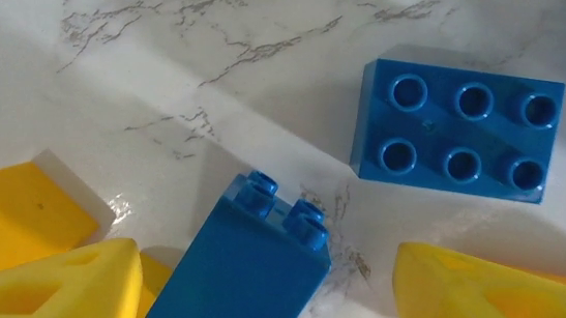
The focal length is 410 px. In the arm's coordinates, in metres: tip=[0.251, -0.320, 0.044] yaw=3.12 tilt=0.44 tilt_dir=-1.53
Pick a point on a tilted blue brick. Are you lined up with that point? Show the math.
Tilted blue brick: pixel (245, 302)
Going straight down, the gripper lands at: (267, 258)
Offset right in the image ≈ -0.005 m
Offset up in the image ≈ -0.011 m
Image right, in the arm's axes = (cos(yaw), sin(yaw)) = (cos(3.12), sin(3.12)) = (-1.000, 0.022)
Image up, in the arm's axes = (-sin(yaw), cos(yaw)) = (-0.022, -1.000)
Move = offset right × image right + offset up × image up = -0.005 × (-1.000, 0.022) + (-0.011) × (-0.022, -1.000) = (0.005, 0.011) m
Goal = tip + move = (0.251, -0.320) + (0.005, 0.011) = (0.256, -0.309) m
Distance to move = √(0.005² + 0.011²) = 0.012 m
Lined up (within 0.02 m)? 0.012 < 0.02, so yes
